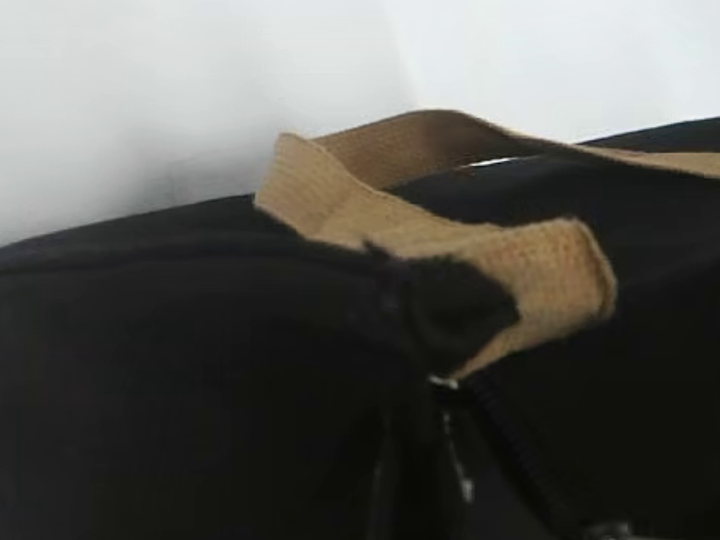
[INFO] viewer distance to the spot at pixel x=328, y=502: 8.9 centimetres
[INFO] the spot at pixel x=357, y=456 z-depth: 9.8 centimetres
[INFO] the spot at pixel x=340, y=507 depth: 8.7 centimetres
[INFO] estimated depth of the spot at pixel x=384, y=510: 8.7 centimetres
[INFO] distance the spot at pixel x=384, y=510 to the spot at pixel x=340, y=507: 0.5 centimetres
[INFO] range the spot at pixel x=328, y=502 to the spot at pixel x=357, y=456: 1.0 centimetres
